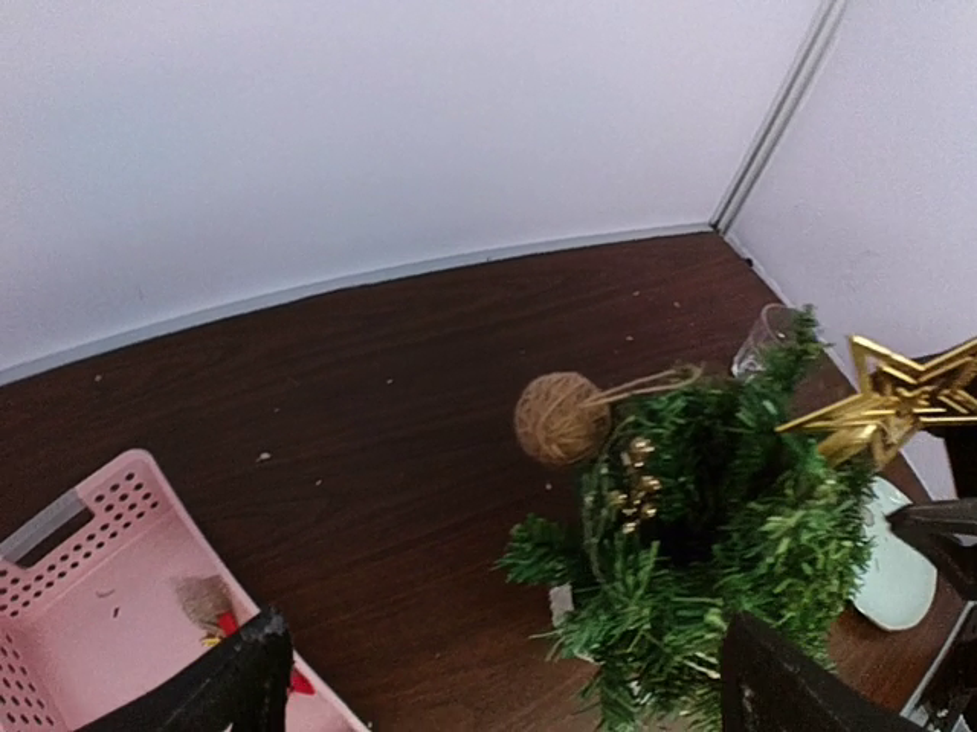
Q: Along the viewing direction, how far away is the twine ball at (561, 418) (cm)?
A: 27.6 centimetres.
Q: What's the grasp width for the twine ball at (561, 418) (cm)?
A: Close to 5.3 centimetres.
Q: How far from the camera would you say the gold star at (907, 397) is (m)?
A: The camera is 0.133 metres from the gold star at (907, 397).
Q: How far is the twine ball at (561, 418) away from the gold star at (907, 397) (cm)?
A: Approximately 17.6 centimetres.
